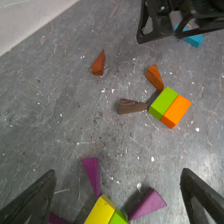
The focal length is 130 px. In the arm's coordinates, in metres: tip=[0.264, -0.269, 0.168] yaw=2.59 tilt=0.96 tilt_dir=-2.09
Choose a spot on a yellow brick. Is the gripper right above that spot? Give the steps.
Yellow brick: pixel (102, 211)
Going straight down, the gripper lands at: (123, 178)
Offset right in the picture ≈ -0.032 m
Offset up in the picture ≈ -0.041 m
Picture right, in the arm's axes = (cos(yaw), sin(yaw)) = (cos(2.59), sin(2.59)) = (-0.852, 0.524)
Picture up, in the arm's axes = (-sin(yaw), cos(yaw)) = (-0.524, -0.852)
Move = offset right · picture right + offset up · picture up = -0.032 · (-0.852, 0.524) + (-0.041) · (-0.524, -0.852) = (0.049, 0.018) m
New position = tip + move = (0.264, -0.269) + (0.049, 0.018) = (0.313, -0.251) m
Distance to move = √(0.049² + 0.018²) = 0.052 m
Lined up (within 0.02 m)? 0.052 ≥ 0.02, so no
